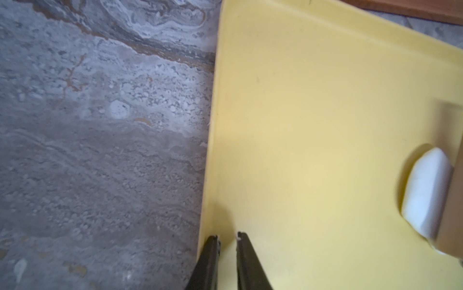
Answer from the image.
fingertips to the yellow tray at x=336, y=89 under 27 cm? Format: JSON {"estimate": true}
